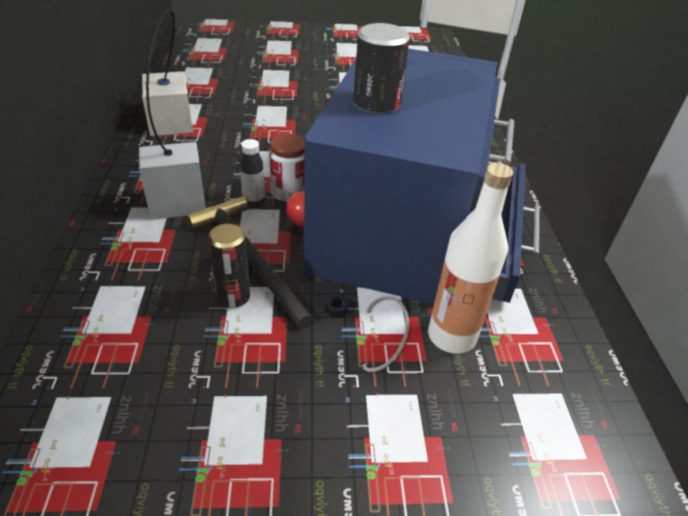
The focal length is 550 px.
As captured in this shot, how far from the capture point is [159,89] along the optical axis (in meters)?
1.187

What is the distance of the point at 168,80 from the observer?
121.2 centimetres

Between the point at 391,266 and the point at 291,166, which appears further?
the point at 291,166

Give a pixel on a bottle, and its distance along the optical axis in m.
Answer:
(252, 174), 1.009 m

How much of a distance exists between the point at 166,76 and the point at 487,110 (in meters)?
0.717

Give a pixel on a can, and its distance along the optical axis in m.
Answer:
(380, 68), 0.774 m

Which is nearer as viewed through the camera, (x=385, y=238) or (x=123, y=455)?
(x=123, y=455)

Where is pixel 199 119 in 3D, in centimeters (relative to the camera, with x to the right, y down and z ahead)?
(-33.9, -32.5, 129.6)

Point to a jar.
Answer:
[286, 166]

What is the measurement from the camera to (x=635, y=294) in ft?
6.877

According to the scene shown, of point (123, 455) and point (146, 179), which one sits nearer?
point (123, 455)

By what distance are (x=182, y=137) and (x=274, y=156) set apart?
1.088 ft

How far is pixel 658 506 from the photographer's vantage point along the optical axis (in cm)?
67.0

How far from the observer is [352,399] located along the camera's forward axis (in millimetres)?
758

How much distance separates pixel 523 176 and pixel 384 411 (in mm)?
551

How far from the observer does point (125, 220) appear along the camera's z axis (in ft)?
3.322

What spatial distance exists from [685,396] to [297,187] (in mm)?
1554

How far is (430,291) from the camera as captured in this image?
2.895ft

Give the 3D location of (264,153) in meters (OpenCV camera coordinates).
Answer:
(-0.174, -0.228, 1.204)

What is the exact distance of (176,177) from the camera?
970 millimetres
